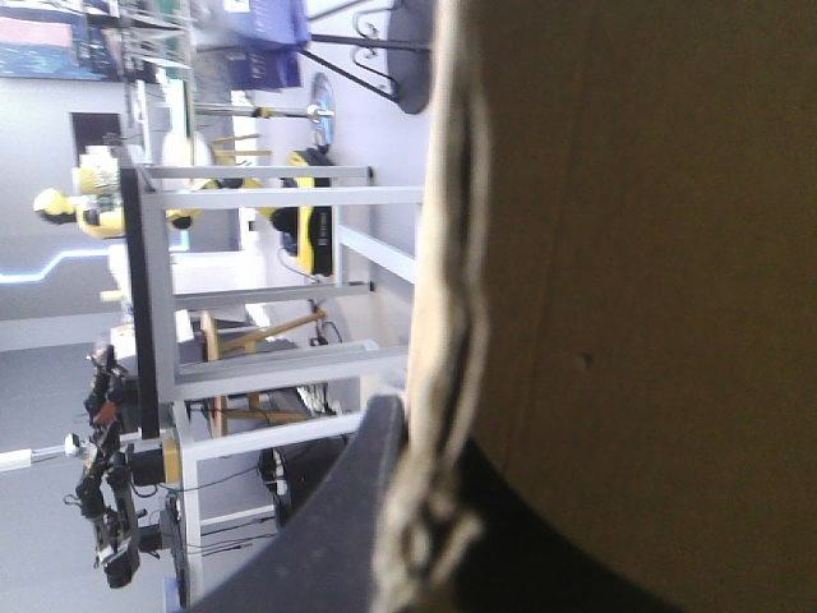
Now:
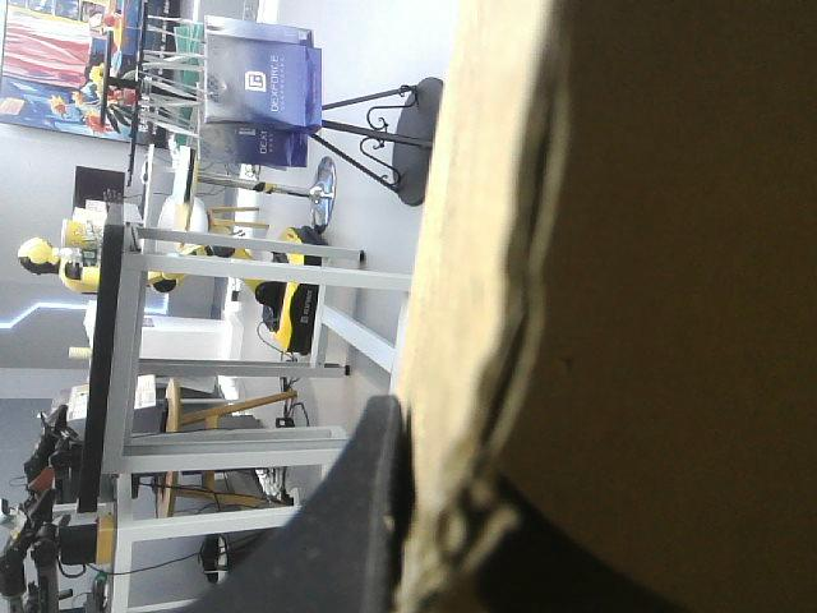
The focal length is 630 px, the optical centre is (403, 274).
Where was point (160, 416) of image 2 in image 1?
[200, 347]
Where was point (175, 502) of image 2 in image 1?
[227, 424]
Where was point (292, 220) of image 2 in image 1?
[295, 143]
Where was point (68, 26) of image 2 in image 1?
out of view
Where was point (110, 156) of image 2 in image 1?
[100, 98]
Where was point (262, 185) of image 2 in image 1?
[259, 111]
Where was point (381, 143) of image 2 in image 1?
[373, 51]
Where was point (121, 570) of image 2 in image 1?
[190, 486]
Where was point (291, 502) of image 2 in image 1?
[335, 415]
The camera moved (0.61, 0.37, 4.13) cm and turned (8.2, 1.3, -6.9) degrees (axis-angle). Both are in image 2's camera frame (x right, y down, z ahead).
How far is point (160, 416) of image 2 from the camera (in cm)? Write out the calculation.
Same point in image 1: (200, 347)
Lens distortion: small
Without the rotation = (200, 347) rotated by (-8.2, -1.3, 6.9) degrees = (166, 414)
Disparity in x = 166 - 160 = 6 px, too small to triangulate
Estimated depth: about 325.6 cm
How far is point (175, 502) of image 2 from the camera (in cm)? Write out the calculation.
Same point in image 1: (227, 424)
Lens distortion: small
Without the rotation = (227, 424) rotated by (-8.2, -1.3, 6.9) degrees = (180, 500)
Disparity in x = 180 - 175 = 5 px, too small to triangulate
Estimated depth: about 320.8 cm
